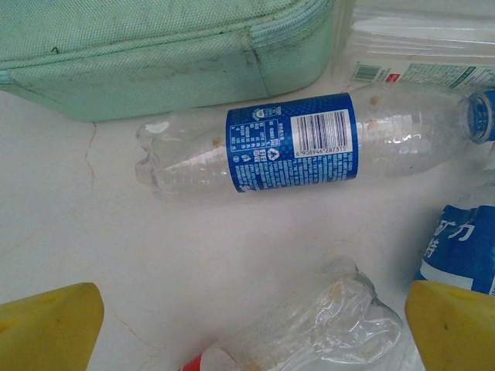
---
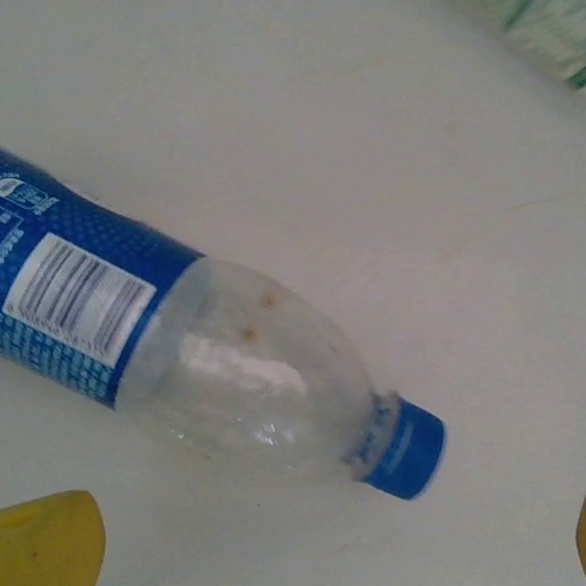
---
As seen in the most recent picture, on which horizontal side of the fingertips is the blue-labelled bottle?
left
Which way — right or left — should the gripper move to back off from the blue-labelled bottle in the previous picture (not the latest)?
left
